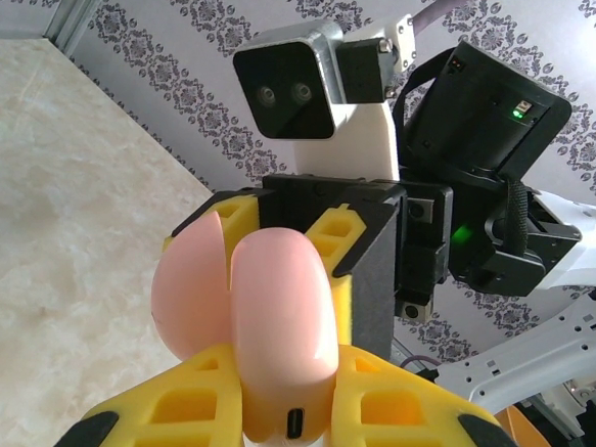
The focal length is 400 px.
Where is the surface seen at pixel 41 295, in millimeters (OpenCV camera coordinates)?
(-237, 66, 360)

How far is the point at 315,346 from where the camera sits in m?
0.073

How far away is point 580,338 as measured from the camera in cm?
40.6

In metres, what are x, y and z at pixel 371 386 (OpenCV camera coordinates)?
(0.013, 0.029, 0.071)

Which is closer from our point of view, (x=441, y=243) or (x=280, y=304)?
(x=280, y=304)

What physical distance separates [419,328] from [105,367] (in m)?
0.622

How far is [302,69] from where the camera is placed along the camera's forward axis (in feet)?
0.487

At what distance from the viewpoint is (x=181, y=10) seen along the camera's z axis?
2.155 ft

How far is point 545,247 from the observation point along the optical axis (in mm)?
260

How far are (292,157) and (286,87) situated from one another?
0.568 metres

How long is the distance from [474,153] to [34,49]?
66.8 cm

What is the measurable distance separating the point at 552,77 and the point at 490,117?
52.0 cm

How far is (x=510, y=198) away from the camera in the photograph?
231 mm

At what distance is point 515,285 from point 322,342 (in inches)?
8.80

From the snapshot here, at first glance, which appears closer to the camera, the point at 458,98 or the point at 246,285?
the point at 246,285

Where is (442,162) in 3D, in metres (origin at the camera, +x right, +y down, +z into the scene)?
(0.077, -0.033, 0.217)

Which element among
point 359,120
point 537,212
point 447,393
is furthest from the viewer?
point 537,212

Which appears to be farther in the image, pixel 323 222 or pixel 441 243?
pixel 441 243

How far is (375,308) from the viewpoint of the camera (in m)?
0.136

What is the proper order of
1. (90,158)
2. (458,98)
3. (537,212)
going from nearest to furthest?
(458,98) → (537,212) → (90,158)

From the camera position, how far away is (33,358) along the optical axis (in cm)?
32.0

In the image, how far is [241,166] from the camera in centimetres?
74.4

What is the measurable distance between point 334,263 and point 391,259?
2.9 centimetres
